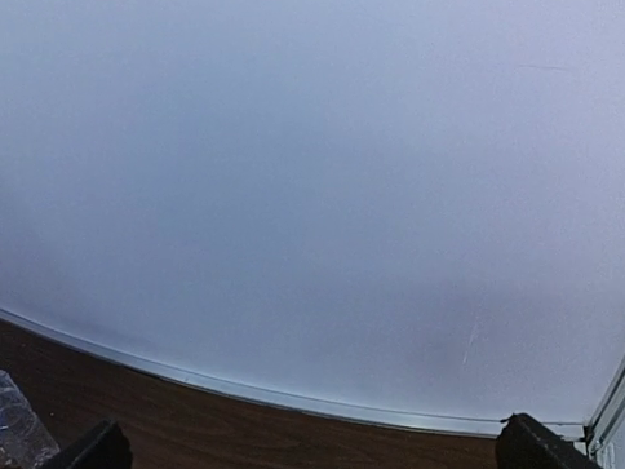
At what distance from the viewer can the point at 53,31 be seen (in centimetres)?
41.2

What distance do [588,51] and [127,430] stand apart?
685mm

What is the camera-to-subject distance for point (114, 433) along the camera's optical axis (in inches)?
3.49

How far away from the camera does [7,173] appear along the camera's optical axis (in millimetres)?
560

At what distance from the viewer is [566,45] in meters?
0.288

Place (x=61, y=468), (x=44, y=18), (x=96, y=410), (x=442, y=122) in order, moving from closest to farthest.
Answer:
(x=61, y=468) < (x=442, y=122) < (x=44, y=18) < (x=96, y=410)

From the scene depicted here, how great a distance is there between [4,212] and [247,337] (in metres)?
0.464

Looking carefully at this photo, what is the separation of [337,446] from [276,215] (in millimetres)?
299

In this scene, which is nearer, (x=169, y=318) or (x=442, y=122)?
(x=442, y=122)

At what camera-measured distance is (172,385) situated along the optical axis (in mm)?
606

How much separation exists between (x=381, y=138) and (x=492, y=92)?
0.347 ft

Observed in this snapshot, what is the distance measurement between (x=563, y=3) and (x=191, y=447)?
62.7 cm

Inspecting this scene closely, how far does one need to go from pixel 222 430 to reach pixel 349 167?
38.3 cm

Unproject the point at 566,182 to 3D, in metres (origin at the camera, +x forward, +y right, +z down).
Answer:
(0.344, 0.226, -0.044)

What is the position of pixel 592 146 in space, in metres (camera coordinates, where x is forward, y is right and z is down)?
(0.321, 0.242, -0.073)

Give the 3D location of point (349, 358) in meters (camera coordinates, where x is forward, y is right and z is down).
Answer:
(0.527, 0.045, 0.153)

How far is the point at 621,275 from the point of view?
1.213ft

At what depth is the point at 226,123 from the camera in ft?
1.354

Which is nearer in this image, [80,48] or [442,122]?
[442,122]

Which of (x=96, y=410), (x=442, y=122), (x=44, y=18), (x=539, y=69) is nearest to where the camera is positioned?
(x=539, y=69)

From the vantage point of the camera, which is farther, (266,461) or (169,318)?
(169,318)

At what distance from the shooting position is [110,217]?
1.732 ft

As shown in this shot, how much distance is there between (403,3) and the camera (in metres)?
0.311
